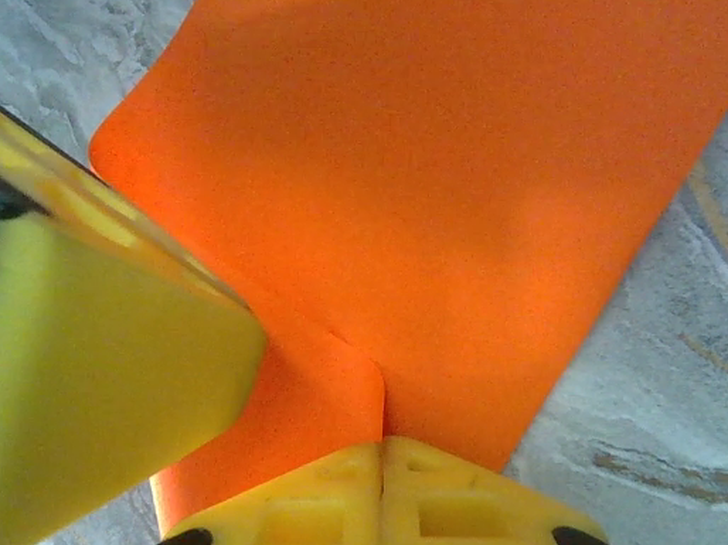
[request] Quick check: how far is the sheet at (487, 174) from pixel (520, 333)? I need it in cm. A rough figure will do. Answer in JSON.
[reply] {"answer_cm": 3}
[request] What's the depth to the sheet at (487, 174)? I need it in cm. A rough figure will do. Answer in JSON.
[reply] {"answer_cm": 9}
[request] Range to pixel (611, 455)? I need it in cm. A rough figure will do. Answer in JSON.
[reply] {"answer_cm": 8}
